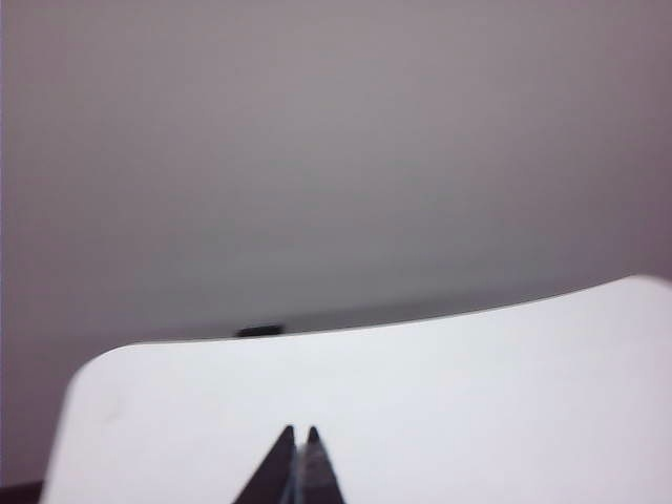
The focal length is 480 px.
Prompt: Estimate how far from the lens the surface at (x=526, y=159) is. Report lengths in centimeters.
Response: 85.8

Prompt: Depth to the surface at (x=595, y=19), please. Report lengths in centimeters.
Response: 74.7

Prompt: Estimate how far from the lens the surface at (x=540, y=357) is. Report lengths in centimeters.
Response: 50.5

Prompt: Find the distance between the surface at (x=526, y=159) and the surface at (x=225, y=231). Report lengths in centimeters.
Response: 54.5

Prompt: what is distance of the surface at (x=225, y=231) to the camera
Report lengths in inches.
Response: 31.2

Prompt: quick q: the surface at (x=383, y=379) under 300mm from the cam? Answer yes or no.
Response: No.

